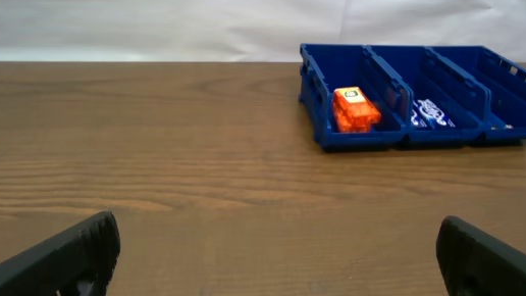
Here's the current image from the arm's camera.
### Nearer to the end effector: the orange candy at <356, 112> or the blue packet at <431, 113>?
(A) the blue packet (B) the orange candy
B

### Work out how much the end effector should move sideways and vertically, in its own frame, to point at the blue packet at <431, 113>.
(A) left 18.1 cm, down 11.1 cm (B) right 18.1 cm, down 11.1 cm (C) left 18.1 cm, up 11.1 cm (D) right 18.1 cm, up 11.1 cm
B

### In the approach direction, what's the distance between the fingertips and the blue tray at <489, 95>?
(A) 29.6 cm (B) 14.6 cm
A

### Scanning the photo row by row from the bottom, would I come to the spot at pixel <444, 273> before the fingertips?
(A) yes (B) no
A

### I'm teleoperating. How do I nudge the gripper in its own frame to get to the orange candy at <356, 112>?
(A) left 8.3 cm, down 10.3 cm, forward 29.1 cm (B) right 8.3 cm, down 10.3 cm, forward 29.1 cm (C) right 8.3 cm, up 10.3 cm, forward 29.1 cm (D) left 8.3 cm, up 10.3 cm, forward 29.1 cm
B

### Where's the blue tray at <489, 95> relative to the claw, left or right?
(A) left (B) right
B

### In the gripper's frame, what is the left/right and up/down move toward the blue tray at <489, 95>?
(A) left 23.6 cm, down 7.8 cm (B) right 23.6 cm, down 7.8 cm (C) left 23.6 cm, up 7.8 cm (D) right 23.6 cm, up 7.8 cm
B

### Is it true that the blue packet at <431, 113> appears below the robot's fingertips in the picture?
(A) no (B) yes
A

